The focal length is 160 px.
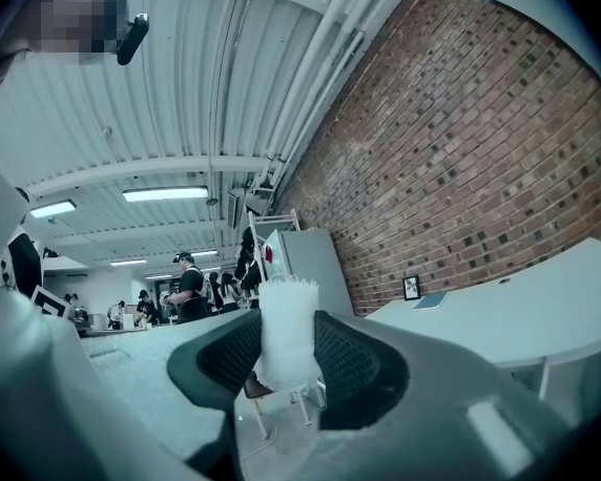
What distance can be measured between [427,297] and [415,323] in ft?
1.039

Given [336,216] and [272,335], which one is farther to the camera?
[336,216]

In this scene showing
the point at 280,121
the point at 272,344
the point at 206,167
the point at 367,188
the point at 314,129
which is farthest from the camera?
the point at 206,167

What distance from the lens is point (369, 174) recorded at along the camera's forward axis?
1119 mm

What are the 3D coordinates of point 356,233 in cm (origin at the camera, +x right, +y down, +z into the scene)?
(48.0, -5.6, 132.4)

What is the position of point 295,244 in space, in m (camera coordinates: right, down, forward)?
(-0.039, 0.031, 1.317)

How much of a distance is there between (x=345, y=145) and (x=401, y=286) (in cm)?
122.5

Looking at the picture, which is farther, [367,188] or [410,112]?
[367,188]

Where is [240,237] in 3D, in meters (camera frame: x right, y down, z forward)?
(-1.579, -0.063, 3.973)

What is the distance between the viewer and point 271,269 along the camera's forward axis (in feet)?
4.809

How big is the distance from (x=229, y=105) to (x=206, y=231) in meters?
3.130

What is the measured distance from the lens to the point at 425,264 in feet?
2.790

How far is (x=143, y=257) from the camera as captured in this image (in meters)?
3.525

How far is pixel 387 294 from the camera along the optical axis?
1109mm

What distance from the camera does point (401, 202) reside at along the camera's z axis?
93.9 centimetres

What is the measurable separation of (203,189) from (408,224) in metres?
2.293

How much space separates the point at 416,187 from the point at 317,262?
0.915 meters

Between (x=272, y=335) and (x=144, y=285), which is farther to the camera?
(x=144, y=285)

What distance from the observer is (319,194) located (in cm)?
169.5

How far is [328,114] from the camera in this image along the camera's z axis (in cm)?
135.1

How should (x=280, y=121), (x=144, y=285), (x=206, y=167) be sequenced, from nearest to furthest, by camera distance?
(x=280, y=121), (x=206, y=167), (x=144, y=285)

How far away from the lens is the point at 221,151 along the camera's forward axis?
1.863 meters

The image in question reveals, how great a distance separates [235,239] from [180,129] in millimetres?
3083
